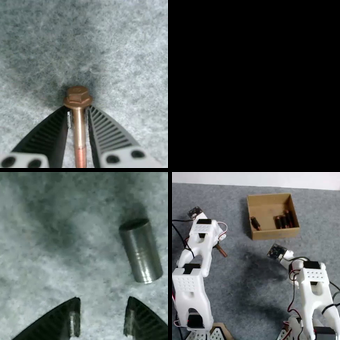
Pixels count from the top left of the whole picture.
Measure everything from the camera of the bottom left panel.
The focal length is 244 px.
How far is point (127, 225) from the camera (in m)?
0.137
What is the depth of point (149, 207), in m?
0.142
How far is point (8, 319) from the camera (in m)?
0.145
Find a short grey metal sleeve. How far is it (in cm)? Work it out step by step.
Location: (141, 251)
Endpoints: (132, 220), (152, 281)
Size in the image = √((152 − 132)² + (281 − 220)²) = 64 px
Actual size ≈ 3.7 cm
Depth = focal length × actual size / size in the image = 244 × 3.7 / 64 = 14.1 cm
